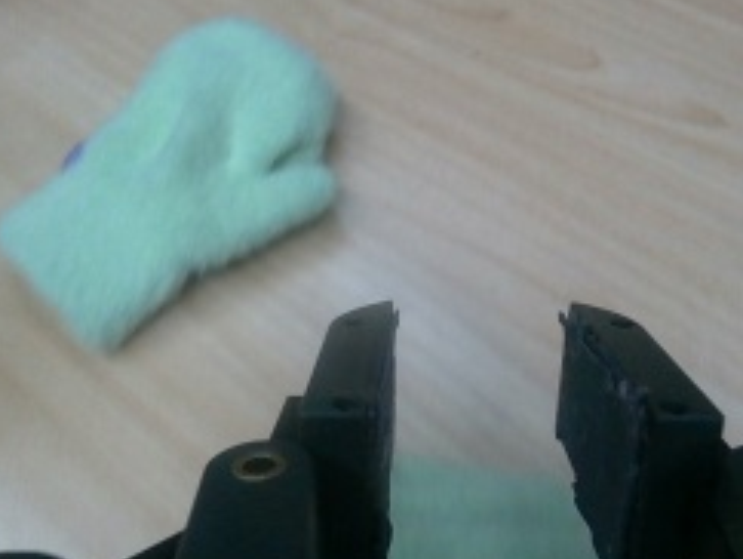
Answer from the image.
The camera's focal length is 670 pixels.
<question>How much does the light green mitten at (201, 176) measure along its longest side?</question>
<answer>107 mm.</answer>
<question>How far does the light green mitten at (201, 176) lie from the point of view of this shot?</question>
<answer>201 mm.</answer>
